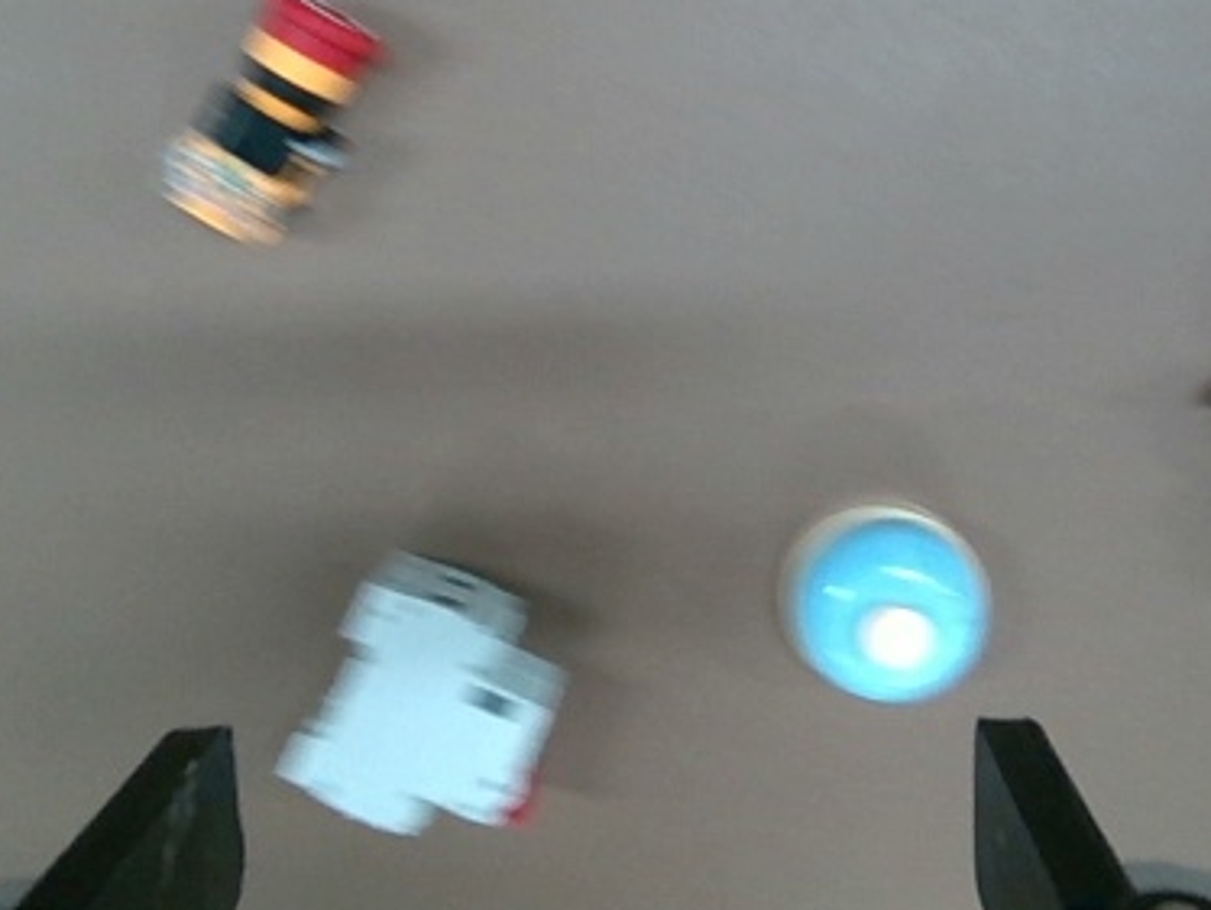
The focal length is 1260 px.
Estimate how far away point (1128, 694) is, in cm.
42.3
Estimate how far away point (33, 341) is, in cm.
42.5
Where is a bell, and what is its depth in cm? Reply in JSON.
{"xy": [888, 597], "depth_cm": 38.4}
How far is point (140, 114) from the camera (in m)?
0.416
